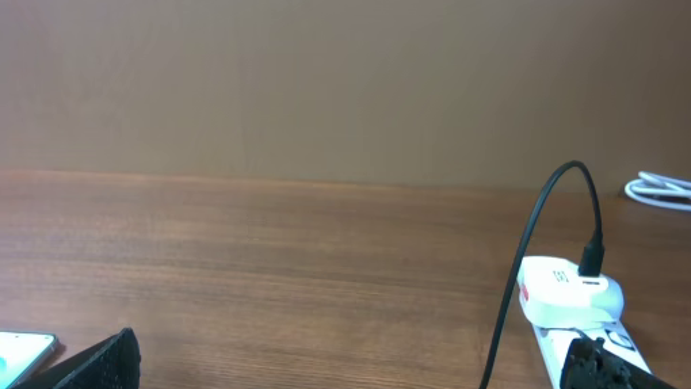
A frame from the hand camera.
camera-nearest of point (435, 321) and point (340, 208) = point (435, 321)
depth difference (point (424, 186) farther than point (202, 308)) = 24 centimeters
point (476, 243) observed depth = 49 centimeters
